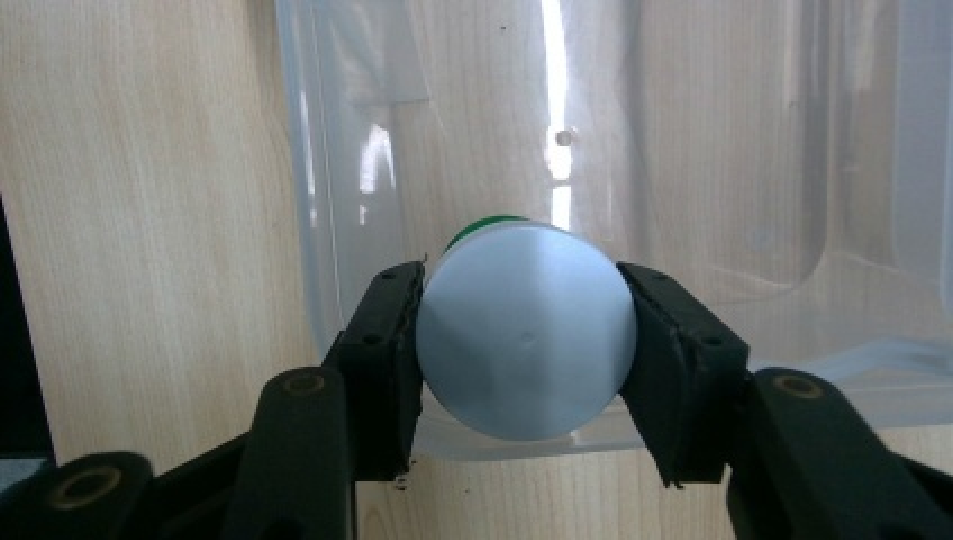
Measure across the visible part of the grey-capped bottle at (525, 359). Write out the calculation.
Physical size ≈ 4.0 cm
Edges: (525, 221), (525, 439)
Size in the image = 439 - 221 = 218 px
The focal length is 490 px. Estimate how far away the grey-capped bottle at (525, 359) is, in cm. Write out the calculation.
Depth = focal length × physical size / size in the image = 490 × 4.0 / 218 = 9.0 cm
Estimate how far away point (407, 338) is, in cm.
8.2
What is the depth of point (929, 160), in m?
0.200
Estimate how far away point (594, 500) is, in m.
0.215
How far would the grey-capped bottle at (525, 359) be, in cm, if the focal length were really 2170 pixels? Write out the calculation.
Depth = focal length × physical size / size in the image = 2170 × 4.0 / 218 = 39.8 cm
